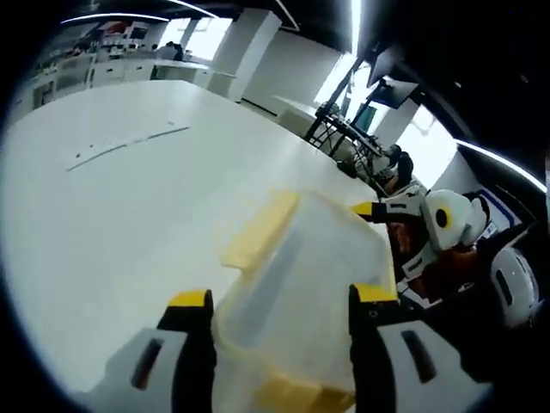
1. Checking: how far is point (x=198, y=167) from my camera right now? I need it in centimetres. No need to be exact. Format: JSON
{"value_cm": 28}
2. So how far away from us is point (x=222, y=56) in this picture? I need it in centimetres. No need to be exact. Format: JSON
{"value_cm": 301}
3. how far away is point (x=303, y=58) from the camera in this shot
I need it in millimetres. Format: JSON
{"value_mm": 3561}
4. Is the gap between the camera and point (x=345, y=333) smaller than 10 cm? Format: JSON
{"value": false}
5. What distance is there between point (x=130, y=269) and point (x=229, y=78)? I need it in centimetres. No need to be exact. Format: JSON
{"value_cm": 425}
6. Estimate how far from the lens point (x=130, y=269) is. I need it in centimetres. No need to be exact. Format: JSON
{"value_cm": 12}
